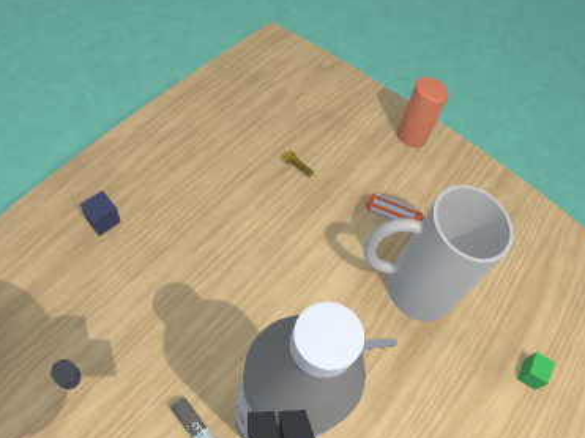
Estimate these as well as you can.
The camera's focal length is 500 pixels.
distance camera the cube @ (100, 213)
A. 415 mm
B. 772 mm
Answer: A
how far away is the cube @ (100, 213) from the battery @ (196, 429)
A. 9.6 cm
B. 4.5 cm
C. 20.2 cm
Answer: C
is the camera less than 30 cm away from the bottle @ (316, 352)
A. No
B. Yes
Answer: B
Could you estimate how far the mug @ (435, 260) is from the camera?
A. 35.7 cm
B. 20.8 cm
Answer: A
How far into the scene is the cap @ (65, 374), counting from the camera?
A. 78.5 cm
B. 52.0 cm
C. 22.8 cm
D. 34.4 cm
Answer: D
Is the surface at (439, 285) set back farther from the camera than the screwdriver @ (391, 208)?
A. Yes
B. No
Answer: B
